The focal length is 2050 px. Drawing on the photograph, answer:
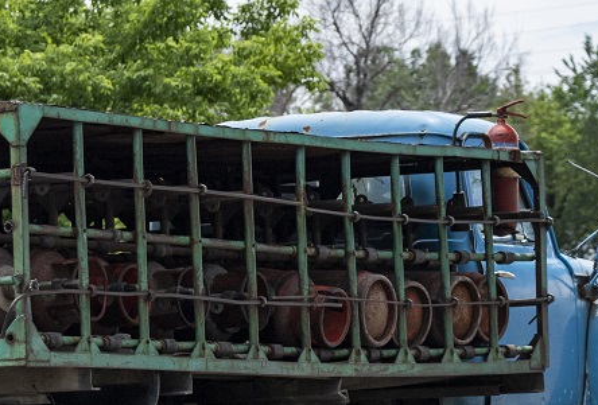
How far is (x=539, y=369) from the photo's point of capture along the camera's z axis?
974cm

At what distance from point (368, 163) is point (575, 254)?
2.12 metres

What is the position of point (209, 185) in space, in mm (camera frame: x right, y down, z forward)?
(-389, -77, 8954)

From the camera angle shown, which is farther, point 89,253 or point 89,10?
point 89,10

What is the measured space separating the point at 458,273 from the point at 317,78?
22.1 meters

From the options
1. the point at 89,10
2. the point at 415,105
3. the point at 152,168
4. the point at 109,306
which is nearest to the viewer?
the point at 109,306

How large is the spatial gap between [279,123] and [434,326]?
1.51 m

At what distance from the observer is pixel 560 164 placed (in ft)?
225

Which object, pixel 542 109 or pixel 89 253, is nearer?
pixel 89 253

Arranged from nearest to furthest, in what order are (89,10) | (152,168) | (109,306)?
(109,306), (152,168), (89,10)

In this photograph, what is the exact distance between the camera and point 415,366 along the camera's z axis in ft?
29.2

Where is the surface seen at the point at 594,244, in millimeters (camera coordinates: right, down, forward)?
(1526, 219, 10795)

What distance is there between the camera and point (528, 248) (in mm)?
10244

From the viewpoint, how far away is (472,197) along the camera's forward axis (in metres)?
9.85

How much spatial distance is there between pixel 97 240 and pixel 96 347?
409 millimetres

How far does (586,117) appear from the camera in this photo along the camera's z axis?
239 ft

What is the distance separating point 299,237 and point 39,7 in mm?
19128

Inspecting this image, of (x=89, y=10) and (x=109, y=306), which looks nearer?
(x=109, y=306)

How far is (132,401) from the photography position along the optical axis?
767cm

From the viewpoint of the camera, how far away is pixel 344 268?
871 centimetres

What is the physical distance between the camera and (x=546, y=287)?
996 centimetres

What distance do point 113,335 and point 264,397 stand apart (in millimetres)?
1370

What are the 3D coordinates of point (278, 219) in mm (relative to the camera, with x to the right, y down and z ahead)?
(-89, 74, 8753)
